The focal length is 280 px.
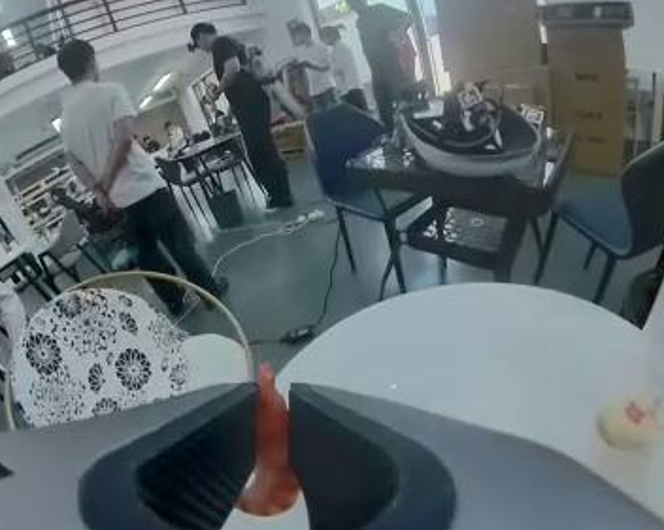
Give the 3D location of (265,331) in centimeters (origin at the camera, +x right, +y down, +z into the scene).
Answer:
(-32.1, 32.8, 134.7)

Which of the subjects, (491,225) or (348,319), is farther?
(491,225)

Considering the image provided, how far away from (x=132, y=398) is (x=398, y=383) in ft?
1.889

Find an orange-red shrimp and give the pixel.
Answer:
(268, 461)

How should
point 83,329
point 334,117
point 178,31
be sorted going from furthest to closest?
point 178,31, point 334,117, point 83,329

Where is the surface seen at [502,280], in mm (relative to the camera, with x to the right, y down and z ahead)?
(547, 52, 872)

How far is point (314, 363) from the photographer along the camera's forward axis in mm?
360

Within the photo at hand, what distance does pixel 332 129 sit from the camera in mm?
1257

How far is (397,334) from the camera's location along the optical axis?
0.375m

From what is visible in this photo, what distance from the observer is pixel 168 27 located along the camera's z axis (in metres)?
3.194

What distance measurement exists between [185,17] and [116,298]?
209.42 inches

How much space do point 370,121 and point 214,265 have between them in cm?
144.0

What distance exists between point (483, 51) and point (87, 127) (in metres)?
2.682

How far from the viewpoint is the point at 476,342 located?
342mm

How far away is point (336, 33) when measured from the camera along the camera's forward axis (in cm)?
270.2

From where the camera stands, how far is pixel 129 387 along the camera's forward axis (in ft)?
1.712

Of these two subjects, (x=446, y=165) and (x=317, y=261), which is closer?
(x=446, y=165)

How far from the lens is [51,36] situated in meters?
2.071
